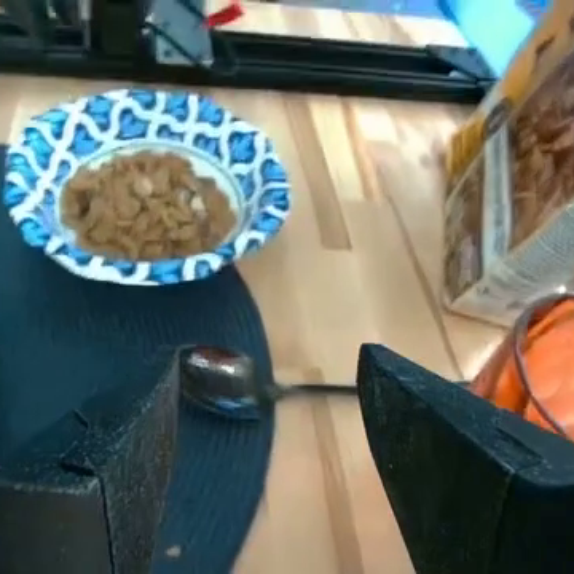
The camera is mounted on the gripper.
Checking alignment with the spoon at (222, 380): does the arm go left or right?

Left.

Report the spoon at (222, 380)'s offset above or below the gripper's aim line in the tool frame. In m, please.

0.094 meters down.

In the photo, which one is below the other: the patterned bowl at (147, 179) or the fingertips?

The fingertips.

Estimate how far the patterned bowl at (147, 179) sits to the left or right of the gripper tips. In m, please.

0.071 meters left.

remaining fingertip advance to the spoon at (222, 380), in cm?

15.3 centimeters.

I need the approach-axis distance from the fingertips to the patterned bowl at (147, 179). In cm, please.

28.8 centimeters.

